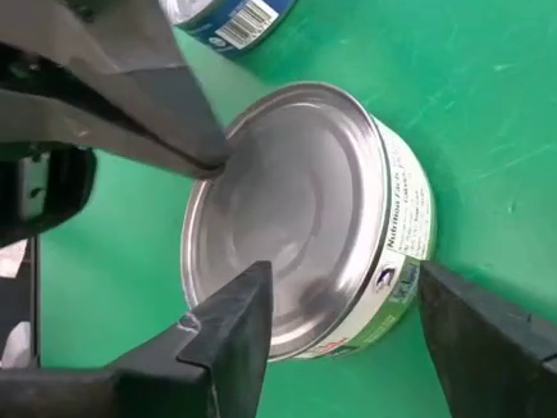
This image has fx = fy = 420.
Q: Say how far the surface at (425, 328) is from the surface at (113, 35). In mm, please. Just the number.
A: 123
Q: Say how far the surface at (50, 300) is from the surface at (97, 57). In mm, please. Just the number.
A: 258
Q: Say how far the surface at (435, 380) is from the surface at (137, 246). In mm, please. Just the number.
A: 189
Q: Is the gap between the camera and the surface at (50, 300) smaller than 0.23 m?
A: No
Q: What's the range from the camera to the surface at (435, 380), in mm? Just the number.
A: 108
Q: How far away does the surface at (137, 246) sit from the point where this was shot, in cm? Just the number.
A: 25.0
